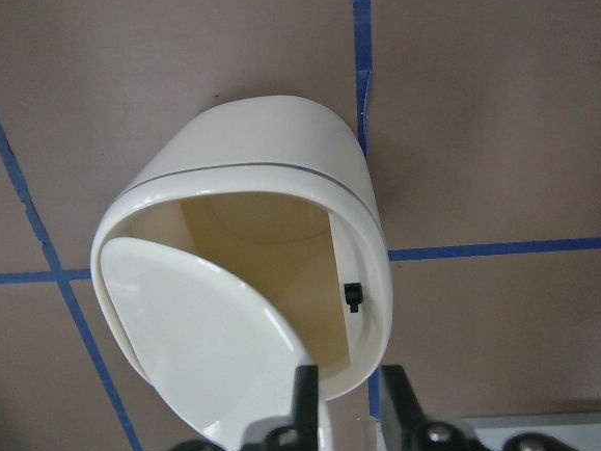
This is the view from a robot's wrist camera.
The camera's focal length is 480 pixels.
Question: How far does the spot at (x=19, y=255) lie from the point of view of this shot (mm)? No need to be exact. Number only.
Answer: 372

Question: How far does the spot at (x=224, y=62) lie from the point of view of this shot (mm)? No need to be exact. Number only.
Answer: 286

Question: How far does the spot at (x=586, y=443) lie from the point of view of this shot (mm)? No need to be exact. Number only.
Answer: 438

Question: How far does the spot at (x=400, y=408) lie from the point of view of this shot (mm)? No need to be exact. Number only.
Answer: 128

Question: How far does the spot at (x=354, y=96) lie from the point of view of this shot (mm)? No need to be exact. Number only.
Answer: 292

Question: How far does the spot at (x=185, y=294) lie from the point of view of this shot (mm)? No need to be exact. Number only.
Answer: 201

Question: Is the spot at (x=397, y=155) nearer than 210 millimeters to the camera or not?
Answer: no

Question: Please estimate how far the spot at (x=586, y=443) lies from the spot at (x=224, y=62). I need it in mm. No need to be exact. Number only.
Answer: 459

